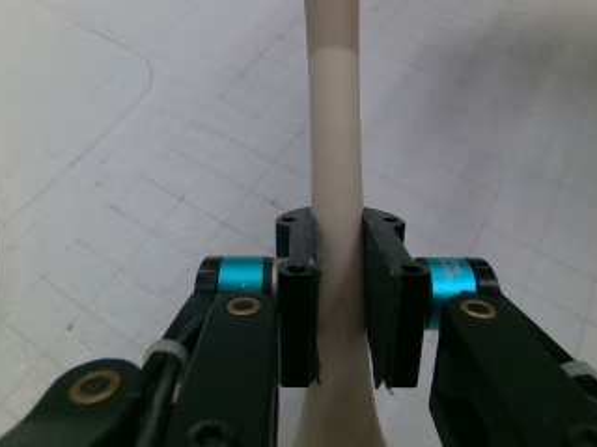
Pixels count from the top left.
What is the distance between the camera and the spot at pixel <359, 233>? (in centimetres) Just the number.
9
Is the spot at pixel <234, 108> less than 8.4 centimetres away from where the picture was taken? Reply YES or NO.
NO
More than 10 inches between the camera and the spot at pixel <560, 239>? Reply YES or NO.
NO
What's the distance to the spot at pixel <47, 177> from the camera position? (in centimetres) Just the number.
18
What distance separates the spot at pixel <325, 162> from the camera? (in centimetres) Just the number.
9
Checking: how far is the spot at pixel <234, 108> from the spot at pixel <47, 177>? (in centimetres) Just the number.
9
